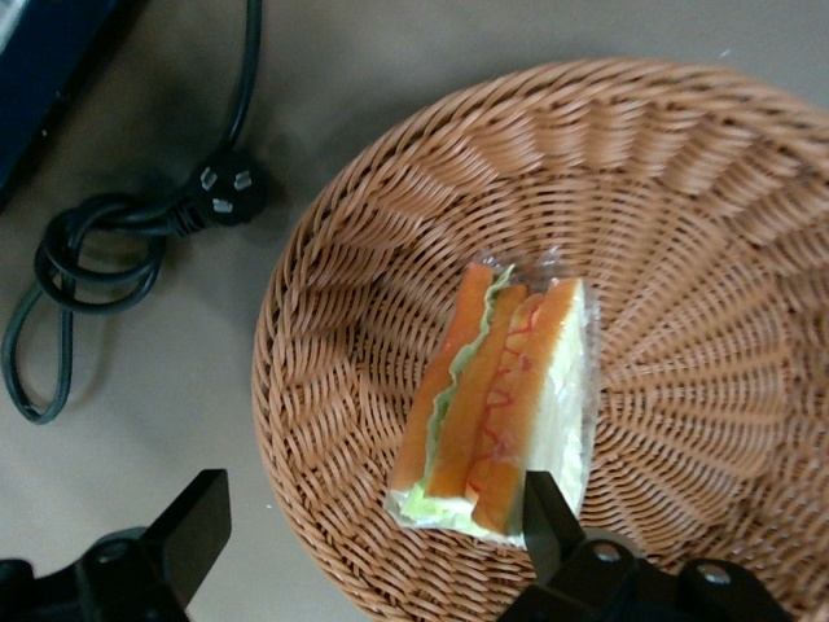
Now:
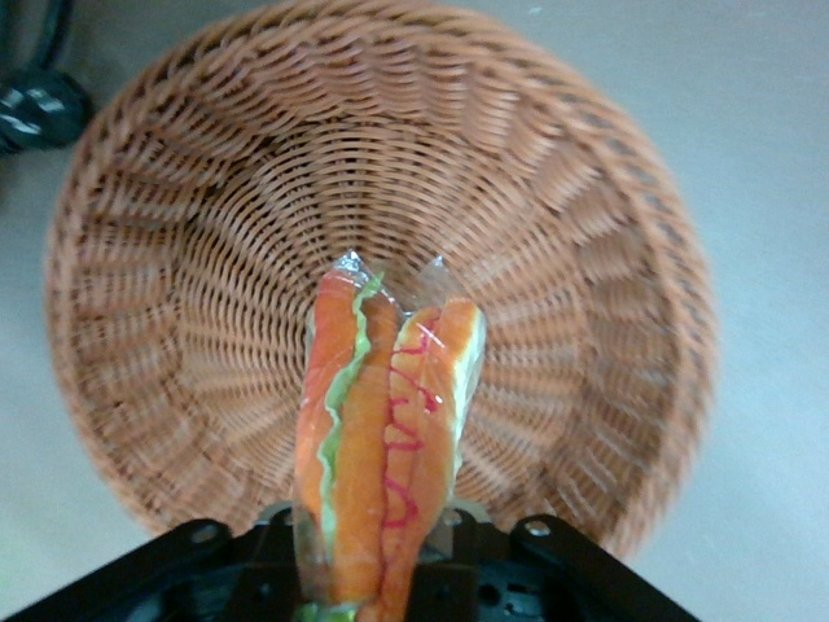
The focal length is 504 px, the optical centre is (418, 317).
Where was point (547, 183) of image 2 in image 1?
[755, 220]
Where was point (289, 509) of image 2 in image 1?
on the gripper
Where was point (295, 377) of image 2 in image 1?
hidden
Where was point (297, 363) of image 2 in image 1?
hidden
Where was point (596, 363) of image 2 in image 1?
[799, 390]
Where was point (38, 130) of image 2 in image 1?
[231, 208]
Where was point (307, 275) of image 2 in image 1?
hidden
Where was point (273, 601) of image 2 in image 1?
on the gripper
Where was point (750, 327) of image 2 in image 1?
out of view
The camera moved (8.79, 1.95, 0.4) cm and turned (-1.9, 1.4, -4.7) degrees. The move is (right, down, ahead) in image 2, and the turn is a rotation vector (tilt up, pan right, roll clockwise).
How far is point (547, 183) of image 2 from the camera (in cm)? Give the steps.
In image 1: (755, 220)
Lens distortion: small
With the camera's turn undone = (755, 220) rotated by (1.9, -1.4, 4.7) degrees = (747, 232)
Disparity in x = 747 − 547 = 200 px
Pixels from centre = 747 − 418 = 329 px
Depth = (focal length × move right − pixels from centre × move ahead) / disparity = (504 × 8.79 − 329 × 0.4) / 200 = (4430.16 − 131.6) / 200 = 4298.56 / 200 = 21.5 cm
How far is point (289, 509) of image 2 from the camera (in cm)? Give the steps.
In image 1: it moves with the camera, so can't triangulate
Depth by eye ≈ 12.1 cm
